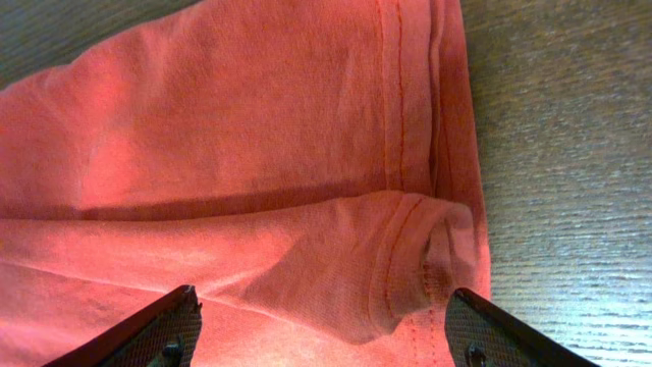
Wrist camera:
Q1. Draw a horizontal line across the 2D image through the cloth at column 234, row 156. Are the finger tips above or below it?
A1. below

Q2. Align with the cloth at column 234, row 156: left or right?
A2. left

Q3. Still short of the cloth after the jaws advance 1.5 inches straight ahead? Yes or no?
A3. yes

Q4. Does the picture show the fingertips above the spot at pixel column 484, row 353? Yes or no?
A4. yes

